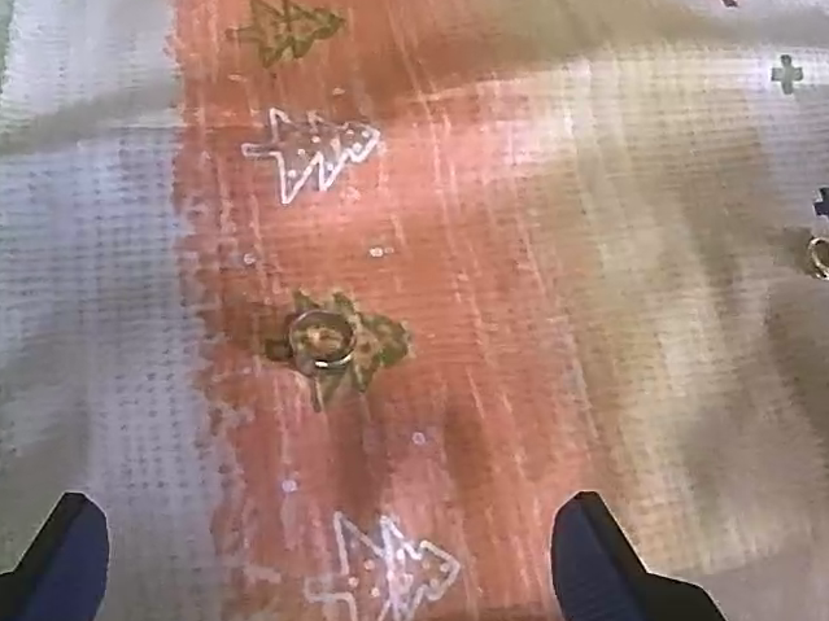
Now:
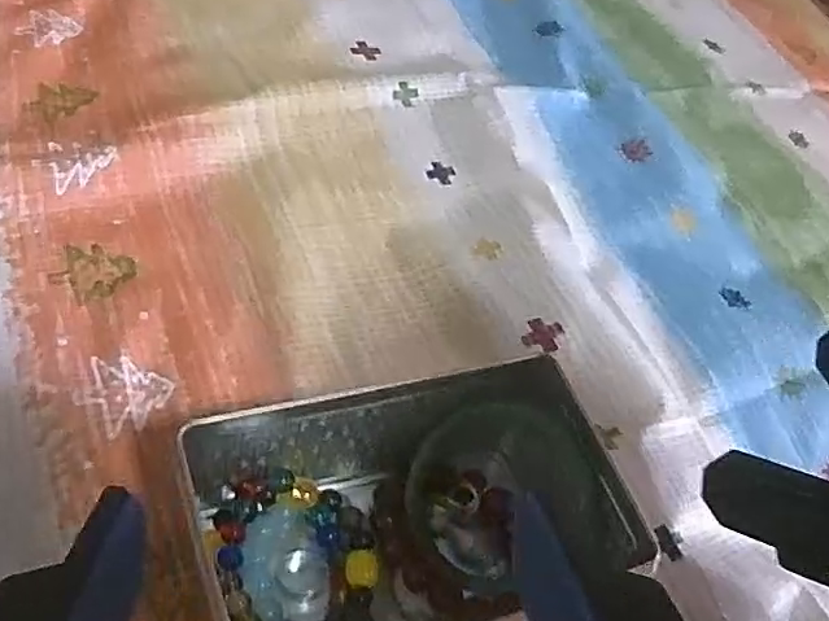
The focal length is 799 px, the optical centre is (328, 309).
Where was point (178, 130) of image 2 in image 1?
[476, 103]
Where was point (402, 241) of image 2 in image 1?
[785, 321]
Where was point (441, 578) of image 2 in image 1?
out of view
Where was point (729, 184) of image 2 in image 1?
out of view
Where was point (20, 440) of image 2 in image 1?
out of view
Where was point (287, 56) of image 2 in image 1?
out of view
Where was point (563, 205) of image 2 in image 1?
out of view
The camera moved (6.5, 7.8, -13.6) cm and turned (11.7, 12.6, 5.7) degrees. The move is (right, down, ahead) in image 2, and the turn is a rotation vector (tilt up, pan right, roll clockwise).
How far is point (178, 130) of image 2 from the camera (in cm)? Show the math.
Same point in image 1: (476, 103)
Lens distortion: small
Corrected for the turn = (476, 103) rotated by (-11.7, -12.6, -5.7) degrees = (284, 268)
Shift in y = 268 - 130 = 138 px
Pixels from centre = 268 - 309 = -41 px
Depth = (focal length × move down - pixels from centre × move ahead) / shift = (799 × 7.8 - (-41) × (-13.6)) / 138 = (6232.2 - 557.6) / 138 = 5674.6 / 138 = 41.1 cm
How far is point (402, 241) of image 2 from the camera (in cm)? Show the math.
Same point in image 1: (785, 321)
Lens distortion: too large to triangulate
Estimated depth ≈ 40.3 cm
